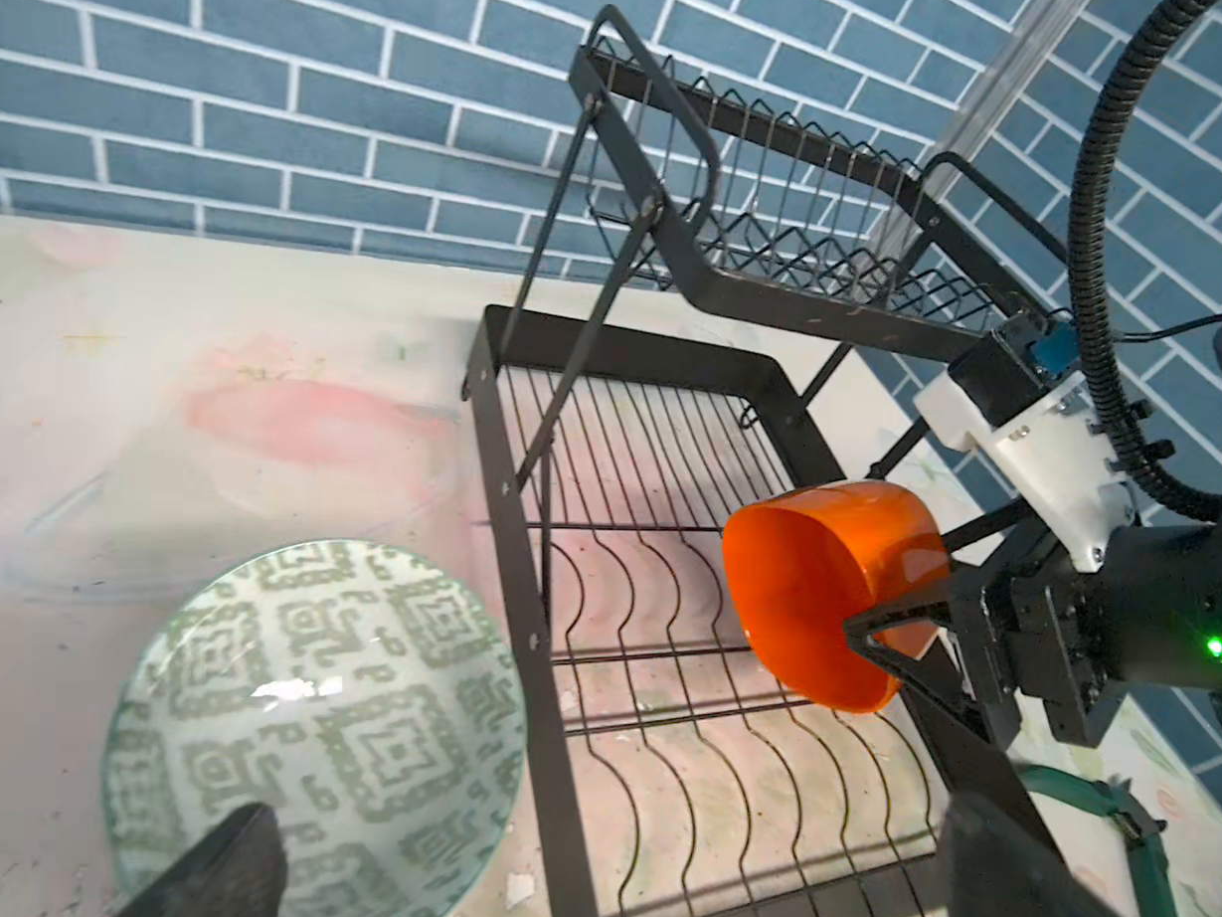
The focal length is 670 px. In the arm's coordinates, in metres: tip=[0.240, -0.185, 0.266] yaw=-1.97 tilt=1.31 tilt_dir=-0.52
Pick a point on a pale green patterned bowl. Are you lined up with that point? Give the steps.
Pale green patterned bowl: pixel (326, 690)
Going straight down, the gripper lands: below the picture
Error right in the picture ≈ -0.040 m
Error up in the picture ≈ 0.093 m
Picture right, in the arm's axes = (cos(yaw), sin(yaw)) = (cos(-1.97), sin(-1.97)) = (-0.389, -0.921)
Picture up, in the arm's axes = (-sin(yaw), cos(yaw)) = (0.921, -0.389)
Move = error right × picture right + error up × picture up = -0.040 × (-0.389, -0.921) + 0.093 × (0.921, -0.389) = (0.101, 0.001) m
Target = tip + move = (0.240, -0.185) + (0.101, 0.001) = (0.341, -0.184) m
Distance to move = √(0.101² + 0.001²) = 0.101 m
Lined up (within 0.02 m)? 0.101 ≥ 0.02, so no
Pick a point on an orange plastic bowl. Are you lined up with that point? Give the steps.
Orange plastic bowl: pixel (823, 578)
Going straight down, the gripper lands: below the picture
Error right in the picture ≈ 0.211 m
Error up in the picture ≈ 0.201 m
Picture right, in the arm's axes = (cos(yaw), sin(yaw)) = (cos(-1.97), sin(-1.97)) = (-0.389, -0.921)
Picture up, in the arm's axes = (-sin(yaw), cos(yaw)) = (0.921, -0.389)
Move = error right × picture right + error up × picture up = 0.211 × (-0.389, -0.921) + 0.201 × (0.921, -0.389) = (0.103, -0.273) m
Target = tip + move = (0.240, -0.185) + (0.103, -0.273) = (0.343, -0.458) m
Distance to move = √(0.103² + (-0.273)²) = 0.292 m
Lined up (within 0.02 m)? 0.292 ≥ 0.02, so no
